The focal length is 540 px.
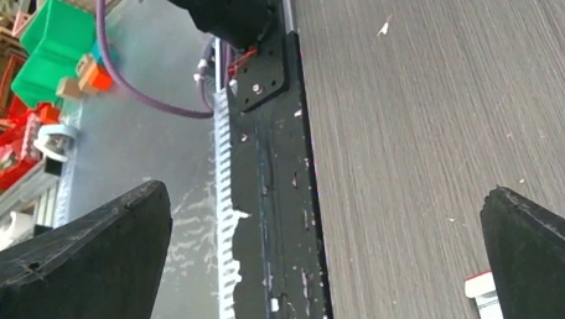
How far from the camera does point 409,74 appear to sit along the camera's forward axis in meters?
0.43

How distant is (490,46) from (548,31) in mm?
44

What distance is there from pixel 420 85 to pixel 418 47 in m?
0.04

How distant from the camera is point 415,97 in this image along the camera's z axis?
423 mm

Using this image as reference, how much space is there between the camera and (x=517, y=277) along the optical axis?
120mm

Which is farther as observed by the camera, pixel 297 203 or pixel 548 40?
pixel 297 203

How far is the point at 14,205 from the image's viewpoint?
0.94 m

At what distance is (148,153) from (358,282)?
383 mm

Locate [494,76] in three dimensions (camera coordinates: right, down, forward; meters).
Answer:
(0.155, -0.061, 0.375)

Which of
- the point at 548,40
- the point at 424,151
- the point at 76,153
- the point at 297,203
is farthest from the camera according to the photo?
the point at 76,153

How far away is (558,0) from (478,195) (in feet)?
0.49

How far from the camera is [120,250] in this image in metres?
0.12

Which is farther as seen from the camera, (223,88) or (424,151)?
(223,88)

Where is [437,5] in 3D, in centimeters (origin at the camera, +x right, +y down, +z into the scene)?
(13.1, -12.9, 43.3)

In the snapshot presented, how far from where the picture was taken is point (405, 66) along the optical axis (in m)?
0.44

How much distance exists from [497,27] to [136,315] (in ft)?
1.15

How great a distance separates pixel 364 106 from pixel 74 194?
1.737 feet

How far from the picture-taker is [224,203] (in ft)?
1.83

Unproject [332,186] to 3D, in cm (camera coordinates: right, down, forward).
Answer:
(4.4, 2.3, 46.1)

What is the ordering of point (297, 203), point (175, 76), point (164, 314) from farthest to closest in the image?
point (175, 76), point (164, 314), point (297, 203)

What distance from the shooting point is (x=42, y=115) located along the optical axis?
0.97 metres

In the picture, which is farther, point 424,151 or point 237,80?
point 237,80

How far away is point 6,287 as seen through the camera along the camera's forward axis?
8.4cm
